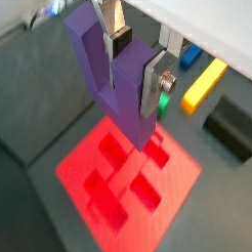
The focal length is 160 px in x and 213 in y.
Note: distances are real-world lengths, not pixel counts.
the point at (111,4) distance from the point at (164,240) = 35.2 cm
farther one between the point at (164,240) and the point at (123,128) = the point at (164,240)
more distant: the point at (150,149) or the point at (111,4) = the point at (150,149)
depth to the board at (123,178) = 35.6 cm
